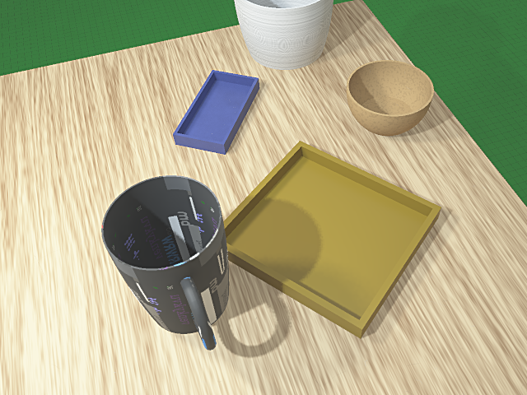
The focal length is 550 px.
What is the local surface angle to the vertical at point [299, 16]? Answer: 1°
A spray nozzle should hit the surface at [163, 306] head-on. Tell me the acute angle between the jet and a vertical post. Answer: 86°
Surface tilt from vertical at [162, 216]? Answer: 3°
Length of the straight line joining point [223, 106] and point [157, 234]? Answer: 0.241 m
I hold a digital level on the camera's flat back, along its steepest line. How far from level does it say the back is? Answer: 39°
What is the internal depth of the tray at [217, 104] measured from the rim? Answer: 0.013 m
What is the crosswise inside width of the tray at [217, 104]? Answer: 0.056 m
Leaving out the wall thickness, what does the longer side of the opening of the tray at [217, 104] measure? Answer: 0.117 m
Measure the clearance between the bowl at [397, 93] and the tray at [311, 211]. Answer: 0.056 m
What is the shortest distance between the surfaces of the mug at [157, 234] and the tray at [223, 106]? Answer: 0.148 m
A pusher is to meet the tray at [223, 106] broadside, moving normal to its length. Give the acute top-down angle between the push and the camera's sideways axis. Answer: 23°
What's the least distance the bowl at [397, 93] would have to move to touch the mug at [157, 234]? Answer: 0.229 m
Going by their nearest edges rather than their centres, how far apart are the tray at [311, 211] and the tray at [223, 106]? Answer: 0.070 m
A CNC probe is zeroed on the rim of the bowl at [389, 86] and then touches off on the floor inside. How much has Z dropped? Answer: 0.044 m
